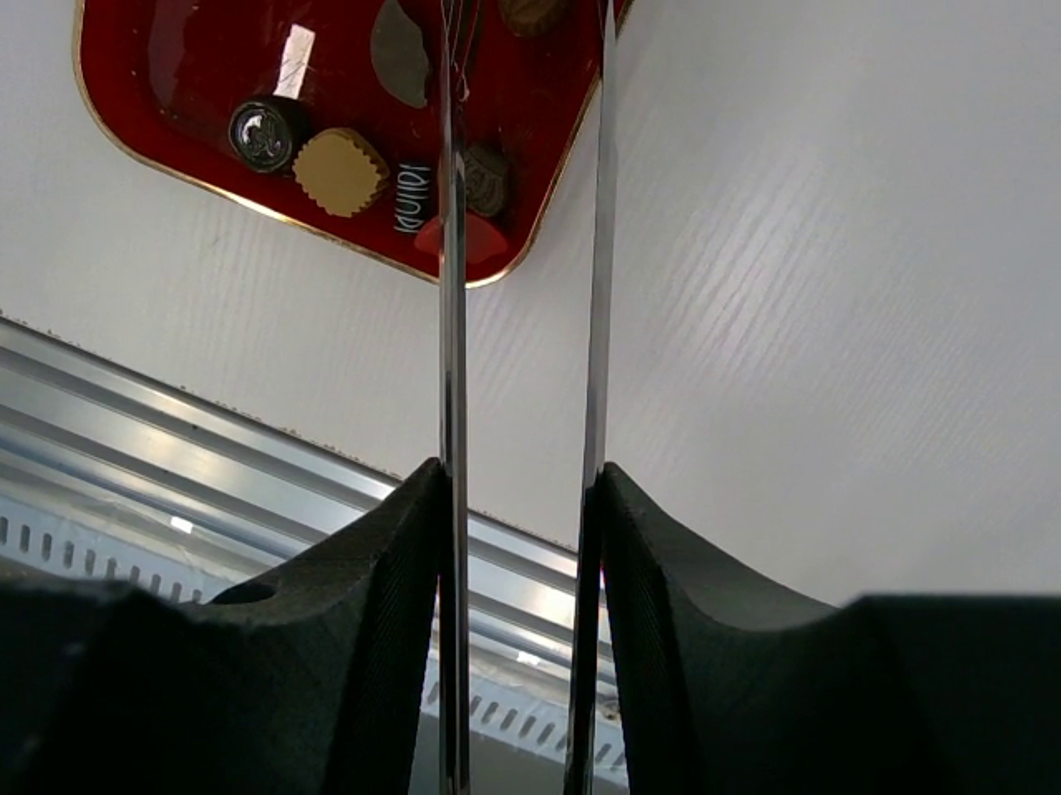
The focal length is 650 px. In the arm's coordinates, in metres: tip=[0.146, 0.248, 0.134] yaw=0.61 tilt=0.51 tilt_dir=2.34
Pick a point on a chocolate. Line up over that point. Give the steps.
Chocolate: pixel (484, 166)
Going straight down, the gripper lands at: (553, 334)
Offset right in the image ≈ -0.024 m
Offset up in the image ≈ 0.064 m
Image right, in the arm's axes = (cos(yaw), sin(yaw)) = (cos(0.61), sin(0.61)) = (0.820, 0.573)
Image up, in the arm's axes = (-sin(yaw), cos(yaw)) = (-0.573, 0.820)
Move = offset right × image right + offset up × image up = -0.024 × (0.820, 0.573) + 0.064 × (-0.573, 0.820) = (-0.056, 0.039) m
Goal = tip + move = (0.146, 0.248) + (-0.056, 0.039) = (0.090, 0.287) m
Distance to move = √((-0.056)² + 0.039²) = 0.068 m
Already lined up (within 0.02 m)? 0.068 ≥ 0.02, so no
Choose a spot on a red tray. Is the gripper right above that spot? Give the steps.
Red tray: pixel (168, 67)
Going straight down, the gripper lands at: (553, 334)
Offset right in the image ≈ -0.139 m
Offset up in the image ≈ 0.097 m
Image right, in the arm's axes = (cos(yaw), sin(yaw)) = (cos(0.61), sin(0.61)) = (0.820, 0.573)
Image up, in the arm's axes = (-sin(yaw), cos(yaw)) = (-0.573, 0.820)
Move = offset right × image right + offset up × image up = -0.139 × (0.820, 0.573) + 0.097 × (-0.573, 0.820) = (-0.170, 0.000) m
Goal = tip + move = (0.146, 0.248) + (-0.170, 0.000) = (-0.024, 0.248) m
Distance to move = √((-0.170)² + 0.000²) = 0.170 m
Lined up (within 0.02 m)? 0.170 ≥ 0.02, so no
